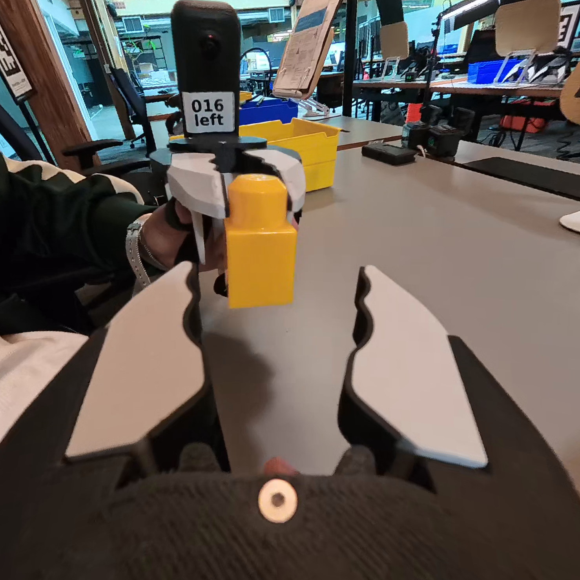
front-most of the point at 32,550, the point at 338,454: point at 32,550
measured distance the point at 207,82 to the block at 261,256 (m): 0.164
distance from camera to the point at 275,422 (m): 0.228
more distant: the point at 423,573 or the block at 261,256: block at 261,256
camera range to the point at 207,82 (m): 0.224
